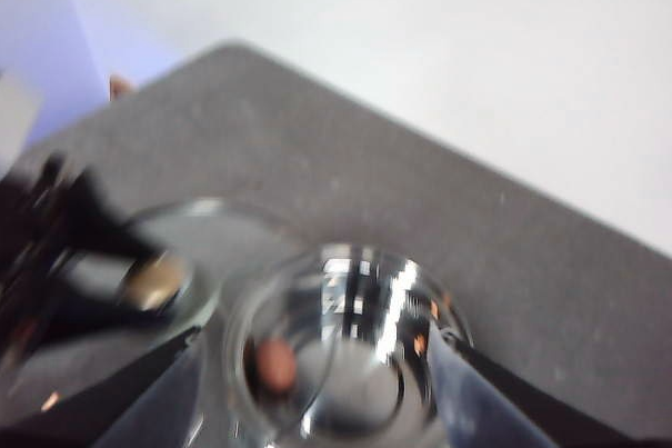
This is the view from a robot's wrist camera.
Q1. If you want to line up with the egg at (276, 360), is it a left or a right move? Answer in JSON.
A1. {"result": "left"}

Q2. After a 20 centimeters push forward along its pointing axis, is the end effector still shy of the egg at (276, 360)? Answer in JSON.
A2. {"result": true}

